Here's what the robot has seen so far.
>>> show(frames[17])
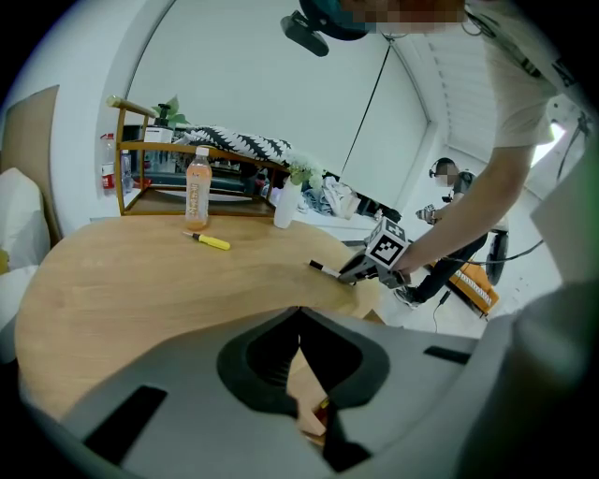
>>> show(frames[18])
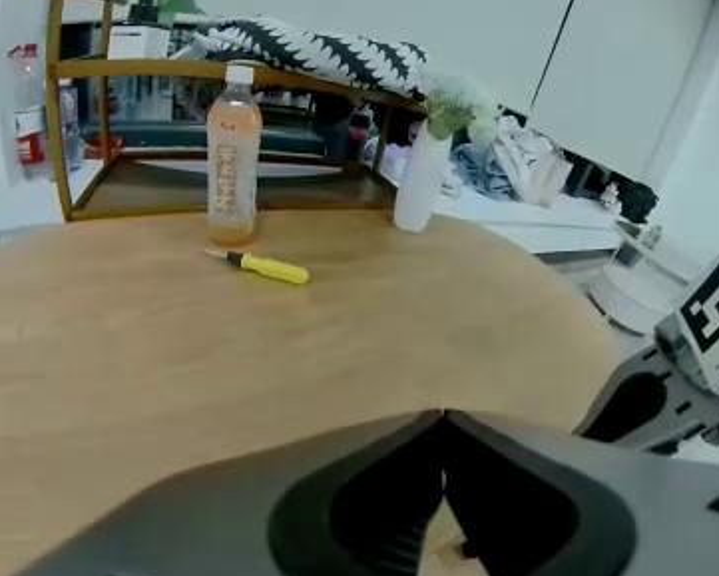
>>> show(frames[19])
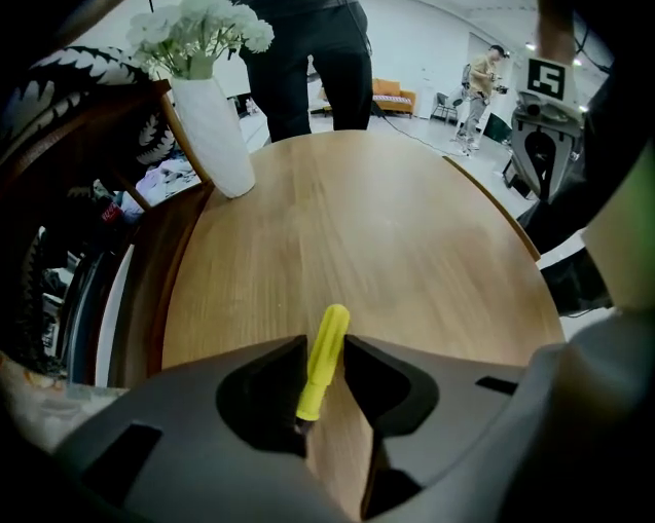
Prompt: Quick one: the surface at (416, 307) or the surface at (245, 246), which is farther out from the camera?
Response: the surface at (245, 246)

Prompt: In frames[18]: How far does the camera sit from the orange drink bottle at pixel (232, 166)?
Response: 34.6 cm or so.

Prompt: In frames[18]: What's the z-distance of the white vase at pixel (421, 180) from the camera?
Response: Roughly 49.2 cm from the viewpoint.

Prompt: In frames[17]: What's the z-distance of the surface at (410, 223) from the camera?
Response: Depth: 247.0 cm.

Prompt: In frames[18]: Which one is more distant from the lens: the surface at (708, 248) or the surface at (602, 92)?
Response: It would be the surface at (708, 248).

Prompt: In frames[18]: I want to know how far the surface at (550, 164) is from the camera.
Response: Looks like 107.1 cm.

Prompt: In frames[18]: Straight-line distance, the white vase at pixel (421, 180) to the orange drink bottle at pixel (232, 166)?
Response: The distance is about 29.8 cm.

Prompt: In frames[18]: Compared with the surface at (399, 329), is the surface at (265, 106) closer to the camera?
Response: no

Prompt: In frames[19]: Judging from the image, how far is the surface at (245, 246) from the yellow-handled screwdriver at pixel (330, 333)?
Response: I get 13.6 cm.

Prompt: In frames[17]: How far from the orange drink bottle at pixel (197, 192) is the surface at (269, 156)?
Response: approx 25.5 cm

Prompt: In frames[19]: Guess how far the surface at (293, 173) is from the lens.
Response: It's 25.0 cm away.

